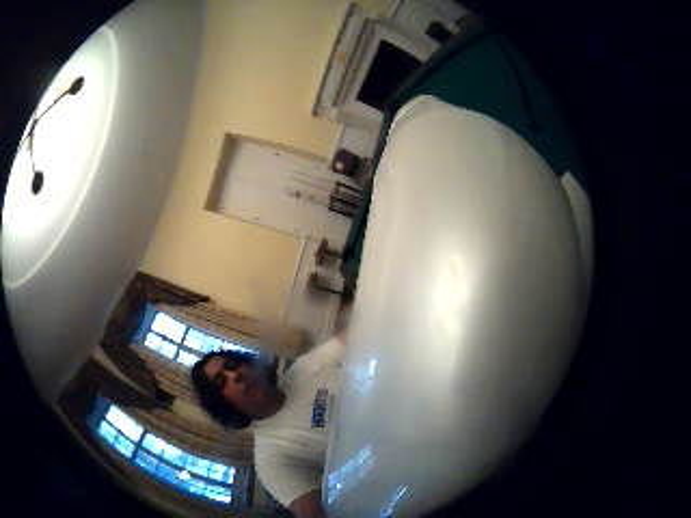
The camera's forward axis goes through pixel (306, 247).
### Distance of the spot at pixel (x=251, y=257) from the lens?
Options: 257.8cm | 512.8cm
257.8cm

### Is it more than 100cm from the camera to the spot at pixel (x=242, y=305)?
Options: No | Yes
Yes

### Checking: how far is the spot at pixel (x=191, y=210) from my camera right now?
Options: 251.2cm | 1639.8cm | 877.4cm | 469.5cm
251.2cm

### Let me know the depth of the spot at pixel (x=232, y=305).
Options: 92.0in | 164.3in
92.0in

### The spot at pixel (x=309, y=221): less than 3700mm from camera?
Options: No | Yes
Yes

